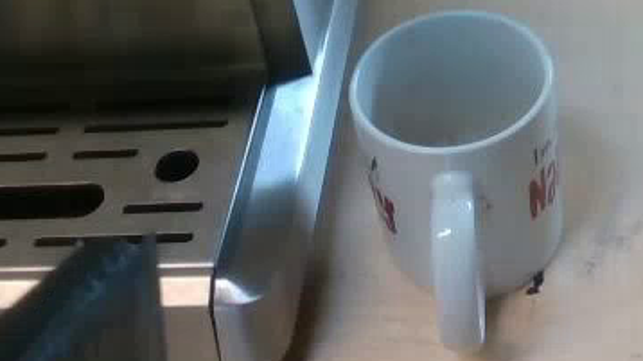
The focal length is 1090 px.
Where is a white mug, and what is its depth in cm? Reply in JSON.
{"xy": [455, 90], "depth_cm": 47.5}
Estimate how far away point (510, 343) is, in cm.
45.1
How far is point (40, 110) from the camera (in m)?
0.510
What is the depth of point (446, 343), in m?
0.420
